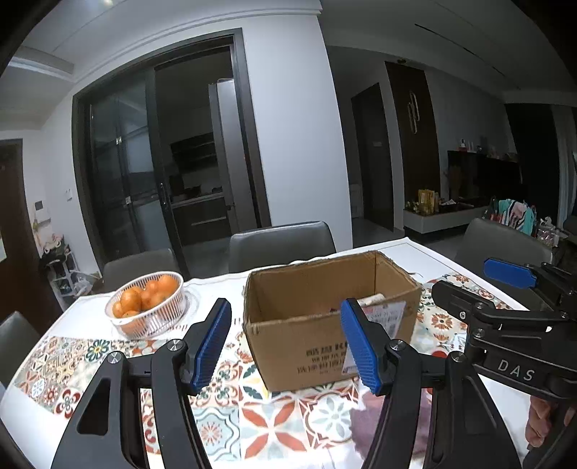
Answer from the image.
Along the camera's viewing axis, the open cardboard box at (317, 324) is 0.8ft out.
The spot at pixel (267, 62) sits 3.7ft from the camera.
Comparing how far the spot at pixel (449, 184) and the spot at pixel (122, 136) are from the camera, the farther is the spot at pixel (449, 184).
From the open cardboard box at (317, 324) to the spot at pixel (122, 136) it is 6.2ft.
The depth of the spot at pixel (364, 145) is 10.2ft.
The scene depth at the spot at pixel (212, 251) is 9.8ft.
The camera is separated from the spot at pixel (144, 138) by 4.2ft.
